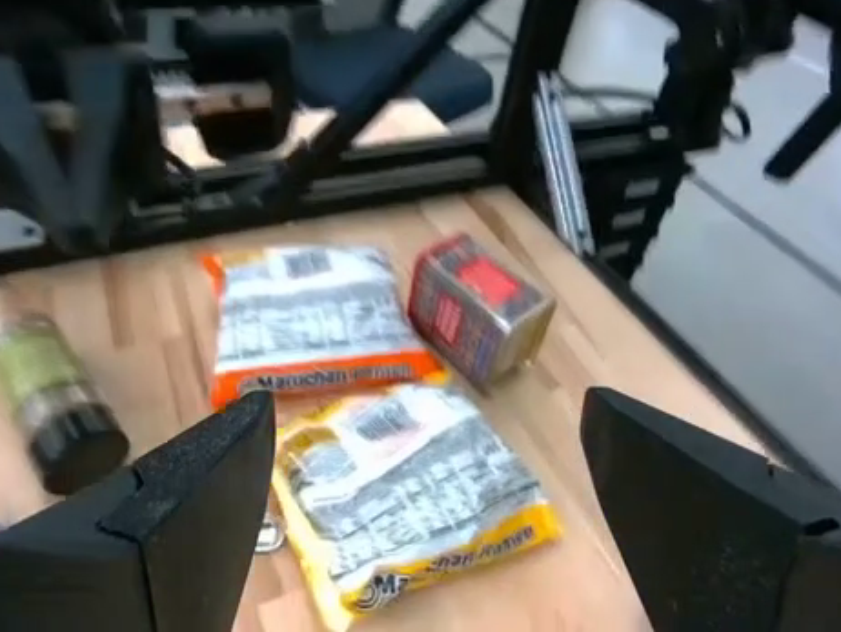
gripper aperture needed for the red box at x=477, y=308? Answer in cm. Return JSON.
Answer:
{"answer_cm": 9.3}
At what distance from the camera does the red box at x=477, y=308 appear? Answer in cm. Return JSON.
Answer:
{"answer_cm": 35.3}
